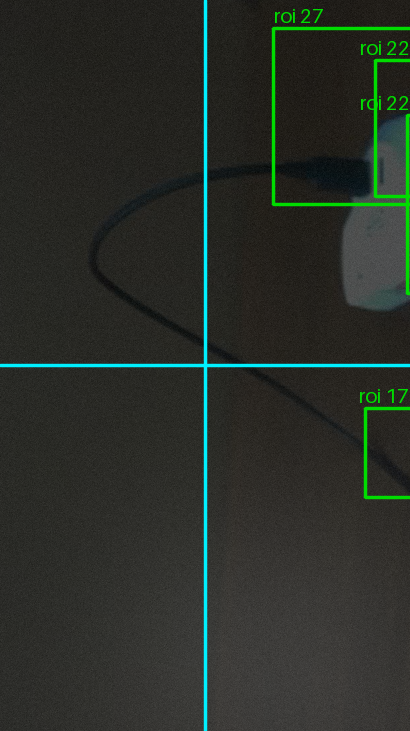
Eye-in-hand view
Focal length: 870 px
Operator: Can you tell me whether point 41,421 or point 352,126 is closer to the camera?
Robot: Point 352,126.
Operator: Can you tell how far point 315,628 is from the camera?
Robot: About 50.1 cm.
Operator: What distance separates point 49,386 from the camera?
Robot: About 60.6 cm.
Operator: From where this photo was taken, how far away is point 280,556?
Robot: About 55.4 cm.
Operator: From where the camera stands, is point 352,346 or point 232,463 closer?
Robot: Point 352,346.
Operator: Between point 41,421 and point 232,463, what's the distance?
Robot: About 14.1 cm.
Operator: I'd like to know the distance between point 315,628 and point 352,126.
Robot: About 29.5 cm.
